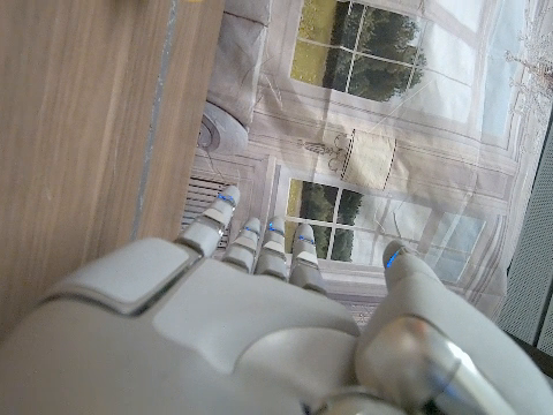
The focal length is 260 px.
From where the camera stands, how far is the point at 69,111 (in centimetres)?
14.3

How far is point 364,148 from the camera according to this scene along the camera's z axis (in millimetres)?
561

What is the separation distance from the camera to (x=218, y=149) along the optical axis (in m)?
0.54

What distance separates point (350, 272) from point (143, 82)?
55.7 centimetres

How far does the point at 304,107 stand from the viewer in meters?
0.54

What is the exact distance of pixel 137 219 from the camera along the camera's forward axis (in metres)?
0.27

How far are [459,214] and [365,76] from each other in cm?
37.2

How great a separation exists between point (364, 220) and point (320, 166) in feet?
0.55

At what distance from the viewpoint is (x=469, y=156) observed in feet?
1.86

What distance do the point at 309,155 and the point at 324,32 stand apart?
222 millimetres

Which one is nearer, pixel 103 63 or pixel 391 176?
pixel 103 63

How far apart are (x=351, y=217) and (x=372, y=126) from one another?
0.20 meters

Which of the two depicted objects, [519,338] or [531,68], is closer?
[531,68]

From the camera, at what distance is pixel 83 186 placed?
16.8 centimetres

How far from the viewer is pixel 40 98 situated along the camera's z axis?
123mm

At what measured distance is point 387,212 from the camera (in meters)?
0.61

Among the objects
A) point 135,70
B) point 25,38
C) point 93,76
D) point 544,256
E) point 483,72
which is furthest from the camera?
point 544,256

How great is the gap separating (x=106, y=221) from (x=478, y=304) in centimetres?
84.6

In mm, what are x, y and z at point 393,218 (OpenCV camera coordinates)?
(286, 25, 612)

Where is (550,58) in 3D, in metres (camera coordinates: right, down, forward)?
(0.680, -0.342, 0.622)

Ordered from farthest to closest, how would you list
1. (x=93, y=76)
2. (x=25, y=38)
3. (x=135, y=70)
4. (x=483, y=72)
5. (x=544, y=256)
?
(x=544, y=256), (x=483, y=72), (x=135, y=70), (x=93, y=76), (x=25, y=38)

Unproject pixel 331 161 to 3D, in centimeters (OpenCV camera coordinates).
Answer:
(12.4, -9.4, 57.5)

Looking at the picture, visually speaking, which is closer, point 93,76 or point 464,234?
point 93,76
